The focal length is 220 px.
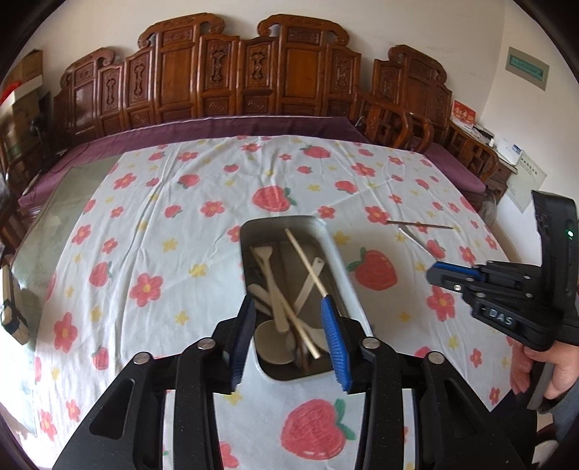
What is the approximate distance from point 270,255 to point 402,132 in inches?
31.01

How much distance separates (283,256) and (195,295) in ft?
0.456

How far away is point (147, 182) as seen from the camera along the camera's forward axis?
0.429 meters

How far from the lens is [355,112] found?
3.598 ft

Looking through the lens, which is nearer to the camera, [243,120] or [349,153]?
[349,153]

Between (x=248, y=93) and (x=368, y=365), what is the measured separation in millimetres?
1305

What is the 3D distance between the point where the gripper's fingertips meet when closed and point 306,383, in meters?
0.155

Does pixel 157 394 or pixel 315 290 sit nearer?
pixel 157 394

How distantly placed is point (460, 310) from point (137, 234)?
0.591 meters

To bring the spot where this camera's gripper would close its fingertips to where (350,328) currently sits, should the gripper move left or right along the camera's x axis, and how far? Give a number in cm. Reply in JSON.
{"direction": "right", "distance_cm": 2.8}

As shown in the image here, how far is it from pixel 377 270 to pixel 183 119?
1.262m

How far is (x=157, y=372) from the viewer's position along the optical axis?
64mm

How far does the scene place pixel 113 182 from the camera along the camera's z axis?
42.6cm

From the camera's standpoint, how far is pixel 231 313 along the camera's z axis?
26.9 cm

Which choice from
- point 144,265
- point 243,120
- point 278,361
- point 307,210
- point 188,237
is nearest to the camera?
point 278,361

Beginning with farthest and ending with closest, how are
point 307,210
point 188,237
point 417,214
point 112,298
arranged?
1. point 417,214
2. point 307,210
3. point 188,237
4. point 112,298

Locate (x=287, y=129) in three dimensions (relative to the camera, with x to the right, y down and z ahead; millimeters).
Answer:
(-8, -548, 943)

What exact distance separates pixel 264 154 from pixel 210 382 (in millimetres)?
550

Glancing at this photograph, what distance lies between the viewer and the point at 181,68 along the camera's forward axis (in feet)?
2.711

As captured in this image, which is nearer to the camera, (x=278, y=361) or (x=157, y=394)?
(x=157, y=394)

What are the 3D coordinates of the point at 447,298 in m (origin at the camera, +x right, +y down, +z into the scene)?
(0.278, 0.092, 0.311)

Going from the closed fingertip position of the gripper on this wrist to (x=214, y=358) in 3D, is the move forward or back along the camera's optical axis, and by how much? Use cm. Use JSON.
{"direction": "back", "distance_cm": 5.5}

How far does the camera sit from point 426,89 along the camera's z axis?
1033 millimetres

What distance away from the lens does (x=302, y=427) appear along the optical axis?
0.610 ft

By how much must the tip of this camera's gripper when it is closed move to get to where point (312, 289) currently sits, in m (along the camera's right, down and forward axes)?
(0.032, 0.026, 0.175)

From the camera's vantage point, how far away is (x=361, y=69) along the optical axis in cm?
100.0

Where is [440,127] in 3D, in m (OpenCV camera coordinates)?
(1.129, -0.883, 1.199)
